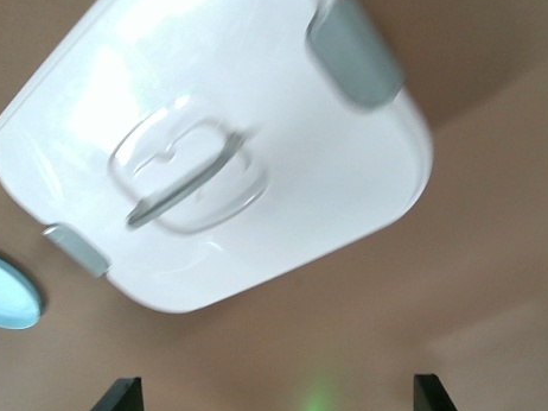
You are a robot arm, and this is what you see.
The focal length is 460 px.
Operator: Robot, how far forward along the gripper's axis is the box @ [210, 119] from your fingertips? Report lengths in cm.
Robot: 17.1 centimeters
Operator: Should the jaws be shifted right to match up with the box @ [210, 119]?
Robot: nope
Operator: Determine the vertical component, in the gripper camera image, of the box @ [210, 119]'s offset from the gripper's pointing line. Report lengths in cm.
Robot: up 10.9 centimeters
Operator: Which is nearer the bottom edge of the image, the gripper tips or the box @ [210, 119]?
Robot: the gripper tips
